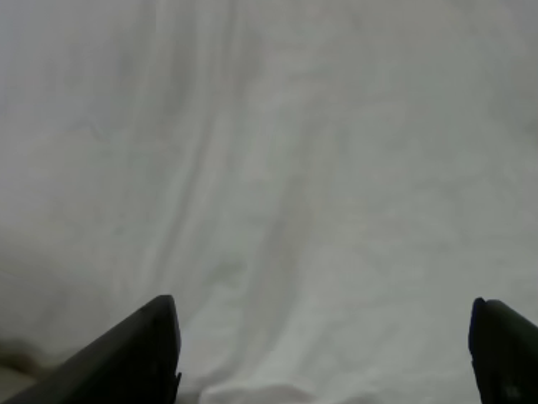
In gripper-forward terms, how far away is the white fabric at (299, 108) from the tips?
11.9 cm
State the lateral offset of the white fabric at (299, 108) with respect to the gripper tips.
Left: 1.6 cm
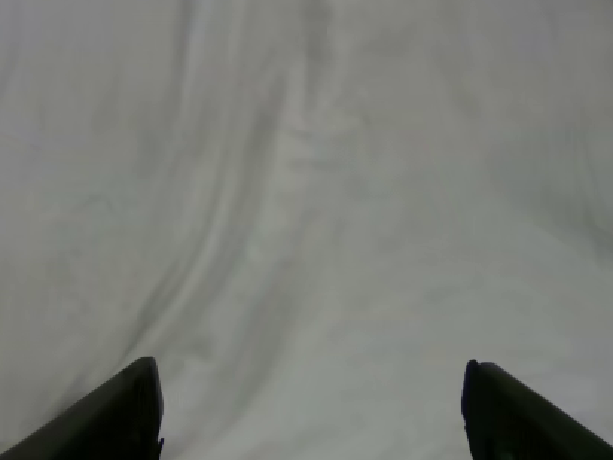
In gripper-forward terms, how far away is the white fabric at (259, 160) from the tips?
12.8 cm
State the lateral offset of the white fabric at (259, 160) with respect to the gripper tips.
Left: 2.8 cm
